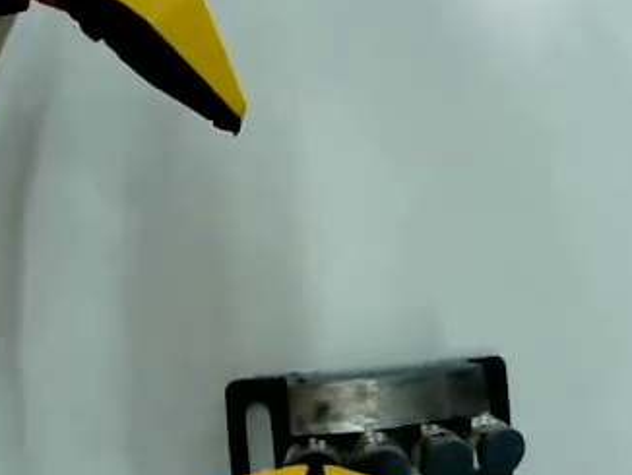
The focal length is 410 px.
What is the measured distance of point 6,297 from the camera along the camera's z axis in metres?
0.19

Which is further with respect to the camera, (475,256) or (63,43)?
(63,43)

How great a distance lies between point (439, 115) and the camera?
9.32 inches

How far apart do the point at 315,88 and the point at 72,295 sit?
0.18m

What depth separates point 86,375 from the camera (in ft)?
0.59

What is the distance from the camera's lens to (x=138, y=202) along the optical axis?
21.0 cm

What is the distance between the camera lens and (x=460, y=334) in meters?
0.20

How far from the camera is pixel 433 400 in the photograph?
5.60 inches

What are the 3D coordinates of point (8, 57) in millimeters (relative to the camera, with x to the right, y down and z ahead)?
(-252, -159, 248)

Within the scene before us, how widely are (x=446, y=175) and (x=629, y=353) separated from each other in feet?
0.54

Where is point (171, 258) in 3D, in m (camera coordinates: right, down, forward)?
(-0.074, 0.010, 0.201)

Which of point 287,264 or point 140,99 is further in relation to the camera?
point 140,99

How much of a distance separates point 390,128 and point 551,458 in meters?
0.21

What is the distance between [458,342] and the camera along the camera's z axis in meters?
0.19

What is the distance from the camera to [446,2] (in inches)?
10.81

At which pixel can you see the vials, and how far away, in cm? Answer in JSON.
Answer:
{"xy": [423, 460], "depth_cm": 12.0}

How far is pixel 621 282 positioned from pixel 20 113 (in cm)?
42.1

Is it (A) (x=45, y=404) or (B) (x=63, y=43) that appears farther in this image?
(B) (x=63, y=43)
